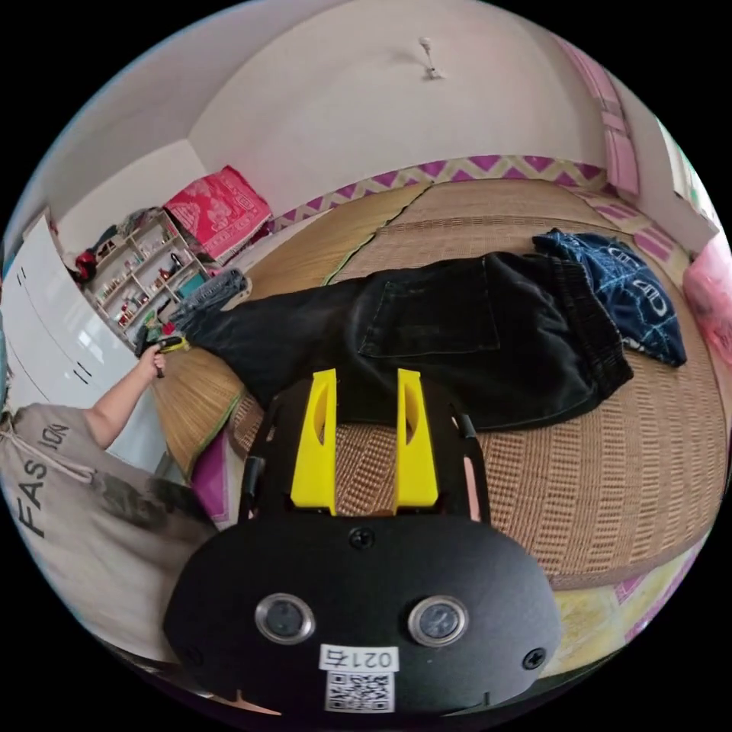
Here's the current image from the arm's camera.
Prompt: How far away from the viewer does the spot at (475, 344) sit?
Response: Roughly 13.3 inches

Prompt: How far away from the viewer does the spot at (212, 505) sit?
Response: Roughly 13.1 inches

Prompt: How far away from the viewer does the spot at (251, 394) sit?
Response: Roughly 18.5 inches

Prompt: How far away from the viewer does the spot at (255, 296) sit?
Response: Roughly 37.4 inches

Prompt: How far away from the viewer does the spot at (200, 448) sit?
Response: Roughly 16.4 inches

